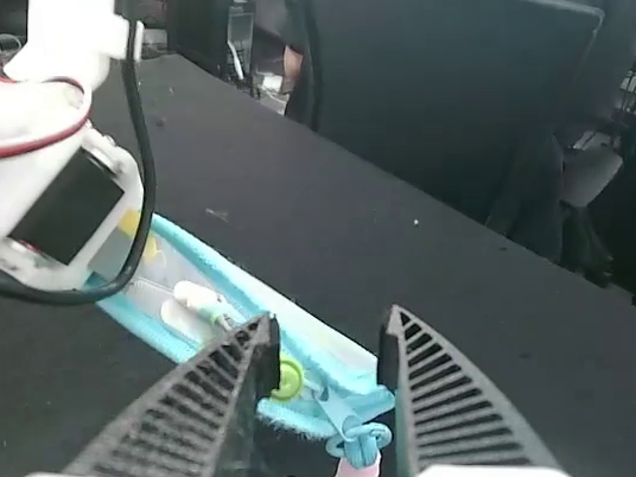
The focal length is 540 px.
**Question:** More than 30 cm between the camera and the dark chair at x=459, y=83?
a) No
b) Yes
**Answer:** b

**Question:** Please verify whether the lens is less than 120 cm from pixel x=245, y=151.
a) Yes
b) No
**Answer:** a

**Question:** Need depth of pixel x=615, y=458 from the camera.
a) 32.2 cm
b) 63.7 cm
**Answer:** a

**Question:** Tell me how far into the scene pixel x=16, y=399 sits, measured from the camera.
a) 31.5 cm
b) 140.8 cm
c) 297.7 cm
d) 66.6 cm
**Answer:** a

**Question:** Pixel x=198, y=146 is how far from the camera?
a) 24.8 cm
b) 53.2 cm
**Answer:** b

**Question:** Give the range difference of pixel x=428, y=269 relative to pixel x=46, y=460.
a) 14.1 cm
b) 9.8 cm
**Answer:** a

**Question:** What's the z-distance of pixel x=230, y=258 from the camera?
a) 75.0 cm
b) 134.4 cm
c) 41.8 cm
**Answer:** c

